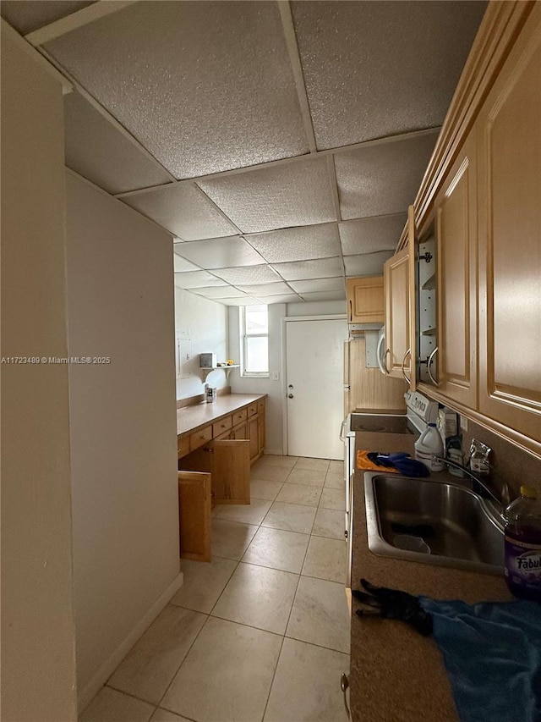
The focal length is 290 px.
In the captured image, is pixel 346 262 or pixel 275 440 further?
pixel 275 440

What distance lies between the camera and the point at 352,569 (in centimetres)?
88

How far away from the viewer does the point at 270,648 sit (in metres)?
1.53

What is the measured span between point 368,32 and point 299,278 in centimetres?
230

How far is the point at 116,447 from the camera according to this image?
1.48 metres

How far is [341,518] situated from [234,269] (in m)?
2.53

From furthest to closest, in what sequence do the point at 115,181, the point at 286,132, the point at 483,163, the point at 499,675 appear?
the point at 115,181
the point at 286,132
the point at 483,163
the point at 499,675

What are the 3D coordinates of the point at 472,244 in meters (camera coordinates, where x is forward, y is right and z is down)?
(0.75, 0.52, -0.30)

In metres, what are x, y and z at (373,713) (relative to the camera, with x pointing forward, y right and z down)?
(0.52, 0.18, 0.62)

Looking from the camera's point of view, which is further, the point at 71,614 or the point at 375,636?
the point at 71,614

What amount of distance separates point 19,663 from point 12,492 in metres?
0.40

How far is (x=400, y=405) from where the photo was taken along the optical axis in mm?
3127

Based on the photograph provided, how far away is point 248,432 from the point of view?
12.6 ft

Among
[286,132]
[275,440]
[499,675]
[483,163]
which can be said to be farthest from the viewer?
[275,440]

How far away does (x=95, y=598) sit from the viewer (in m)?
1.36

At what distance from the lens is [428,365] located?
1.06 meters

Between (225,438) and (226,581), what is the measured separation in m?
1.40

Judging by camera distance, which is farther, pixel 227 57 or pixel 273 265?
pixel 273 265

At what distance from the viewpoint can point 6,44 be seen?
700 mm

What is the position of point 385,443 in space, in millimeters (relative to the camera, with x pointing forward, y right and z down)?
(2080, 815, 589)

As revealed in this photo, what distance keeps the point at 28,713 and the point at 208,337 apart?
140 inches

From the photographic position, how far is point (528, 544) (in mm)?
775

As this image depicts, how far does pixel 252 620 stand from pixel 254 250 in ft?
7.95
